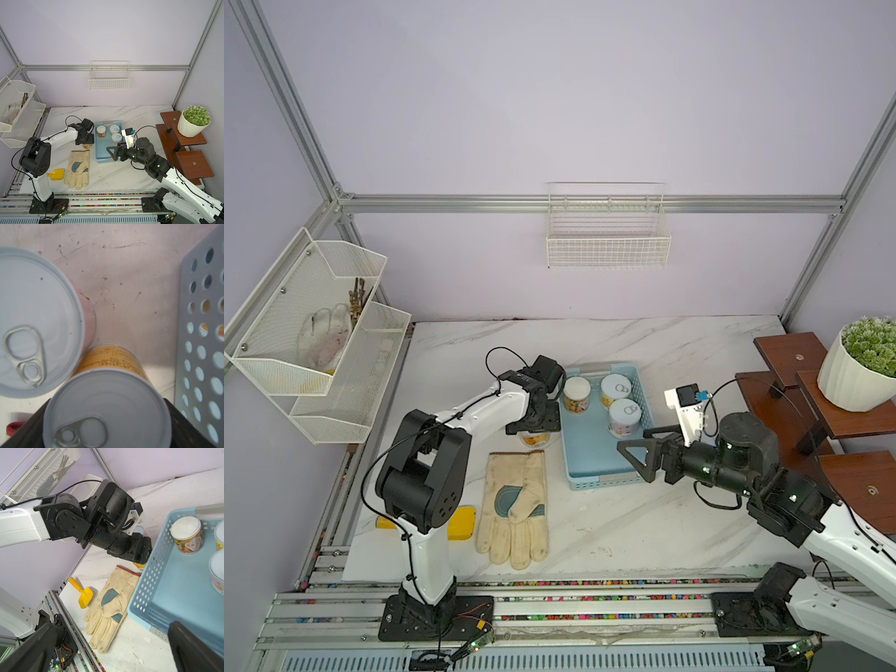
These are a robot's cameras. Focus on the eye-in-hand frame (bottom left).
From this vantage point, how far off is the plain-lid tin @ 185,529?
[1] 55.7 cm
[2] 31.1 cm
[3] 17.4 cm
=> [2] 31.1 cm
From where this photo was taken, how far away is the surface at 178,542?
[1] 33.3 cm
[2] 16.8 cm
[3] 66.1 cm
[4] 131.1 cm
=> [1] 33.3 cm
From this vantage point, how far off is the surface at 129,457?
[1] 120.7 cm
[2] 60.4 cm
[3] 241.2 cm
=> [2] 60.4 cm
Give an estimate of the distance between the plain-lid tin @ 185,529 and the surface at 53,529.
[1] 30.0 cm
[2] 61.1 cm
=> [1] 30.0 cm
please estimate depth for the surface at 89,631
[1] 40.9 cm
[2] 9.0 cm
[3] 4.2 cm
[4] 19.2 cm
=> [1] 40.9 cm
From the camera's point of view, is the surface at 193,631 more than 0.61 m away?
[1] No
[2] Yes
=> [1] No
